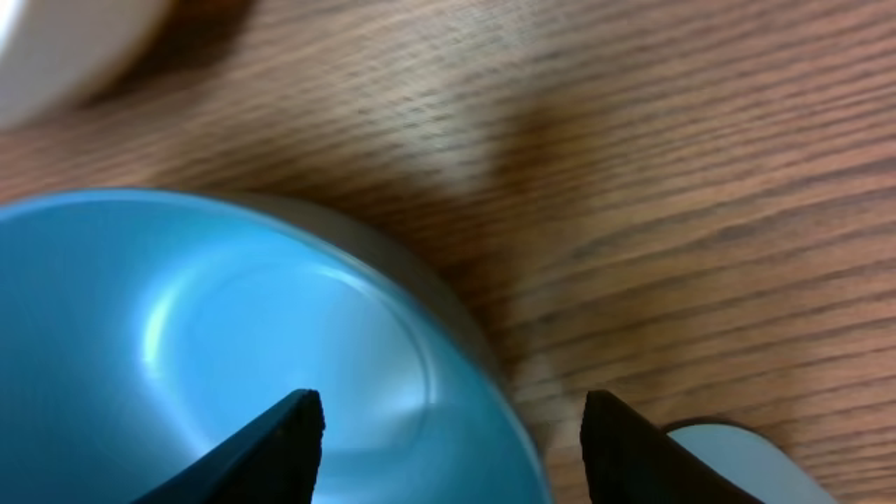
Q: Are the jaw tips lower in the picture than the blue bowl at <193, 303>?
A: yes
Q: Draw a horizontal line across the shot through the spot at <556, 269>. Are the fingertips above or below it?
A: below
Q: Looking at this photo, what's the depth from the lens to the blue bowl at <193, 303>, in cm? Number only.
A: 15.6
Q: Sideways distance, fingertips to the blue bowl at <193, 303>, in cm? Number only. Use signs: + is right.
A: -8.7
